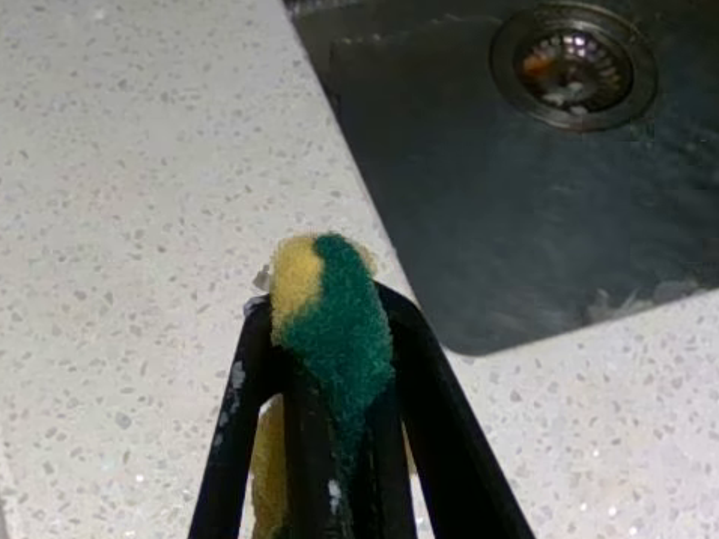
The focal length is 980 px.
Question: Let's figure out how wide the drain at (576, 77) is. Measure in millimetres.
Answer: About 117 millimetres

